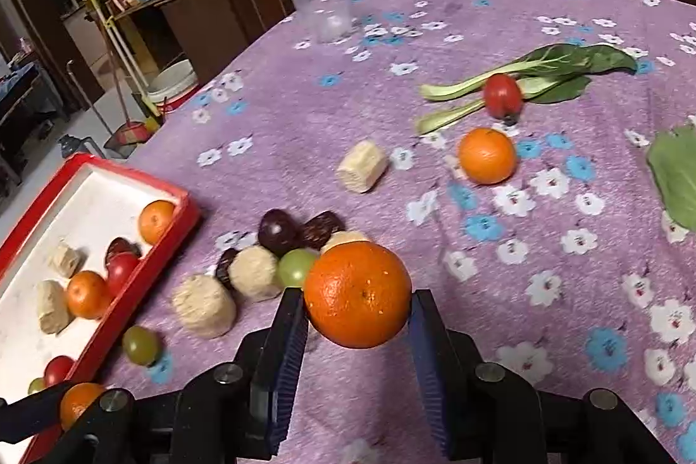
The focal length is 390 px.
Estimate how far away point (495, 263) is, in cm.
19.8
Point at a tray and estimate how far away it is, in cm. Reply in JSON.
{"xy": [100, 213], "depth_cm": 31.0}
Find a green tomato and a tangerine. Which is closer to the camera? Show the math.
Green tomato: pixel (297, 262), depth ~ 20.8 cm
Tangerine: pixel (357, 290), depth ~ 10.9 cm
Comparison: 10.9 < 20.8
Closer: tangerine
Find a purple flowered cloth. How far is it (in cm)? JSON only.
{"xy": [564, 268], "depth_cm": 18.3}
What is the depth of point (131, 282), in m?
0.221
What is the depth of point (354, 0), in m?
0.520
